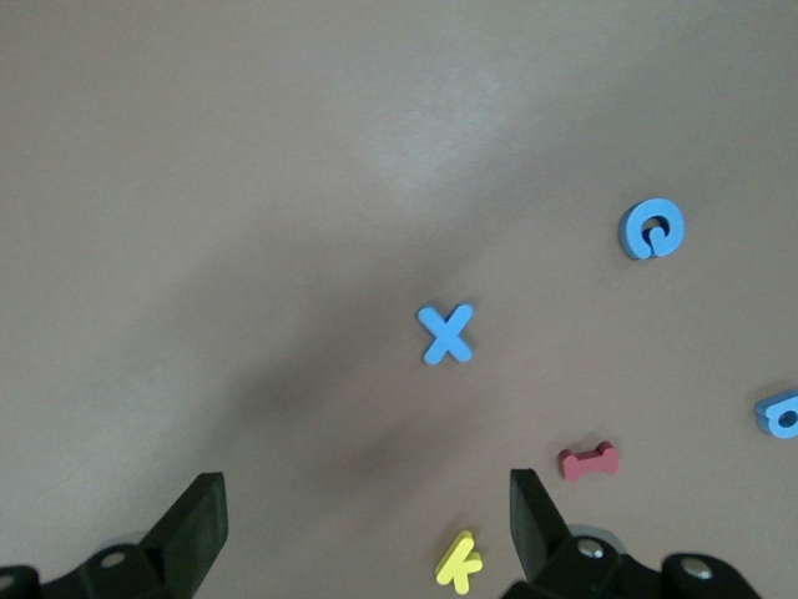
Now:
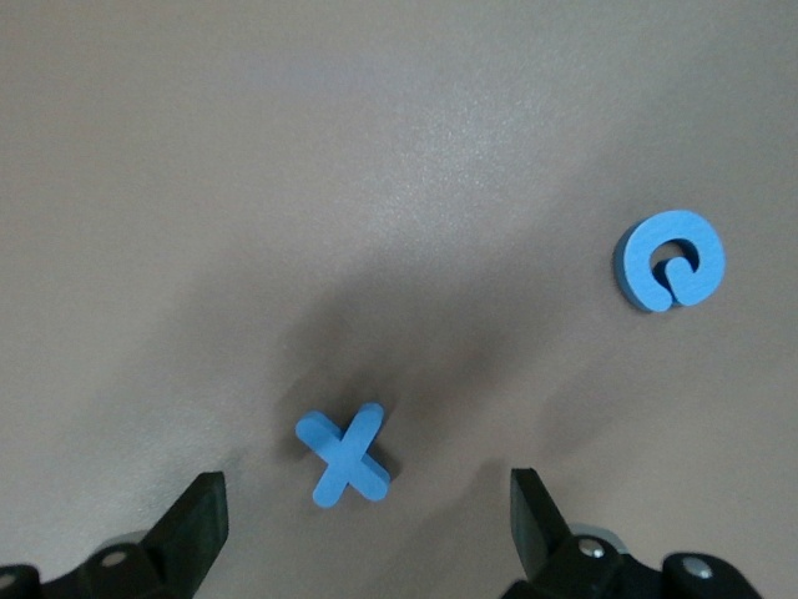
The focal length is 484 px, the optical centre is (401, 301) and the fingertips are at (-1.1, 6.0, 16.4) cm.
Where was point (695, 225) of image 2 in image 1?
[668, 208]
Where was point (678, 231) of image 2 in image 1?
[658, 211]
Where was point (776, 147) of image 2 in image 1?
[721, 164]
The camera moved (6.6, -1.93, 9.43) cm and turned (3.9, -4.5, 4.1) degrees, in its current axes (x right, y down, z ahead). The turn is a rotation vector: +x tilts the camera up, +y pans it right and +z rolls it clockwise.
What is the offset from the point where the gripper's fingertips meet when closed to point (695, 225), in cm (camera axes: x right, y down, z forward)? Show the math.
Same point in image 1: (668, 208)
Lens distortion: small, but the point shifts too little to triangulate reliably
Depth by eye ≈ 15.0 cm
Right of the camera = (x − centre x) × depth ÷ focal length = (695 − 401) × 15.0 ÷ 484 = 9.1 cm
Down from the camera = (y − centre y) × depth ÷ focal length = (225 − 301) × 15.0 ÷ 484 = -2.4 cm
From the fingertips = (right, down, depth) − fingertips = (9.1, -2.4, 15.0) − (-1.1, 6.0, 16.4) = (10.2, -8.4, -1.4) cm
Would the fingertips close on that exact spot? no
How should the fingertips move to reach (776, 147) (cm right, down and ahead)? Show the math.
Same point in image 1: (721, 164)
Lens distortion: small, but the point shifts too little to triangulate reliably
Depth by eye ≈ 15.4 cm
Right of the camera ≈ 12.1 cm
Down from the camera ≈ -4.9 cm
From the fingertips = (right, down, depth) − fingertips = (12.1, -4.9, 15.4) − (-1.1, 6.0, 16.4) = (13.2, -10.9, -1.0) cm
Would the fingertips close on that exact spot? no
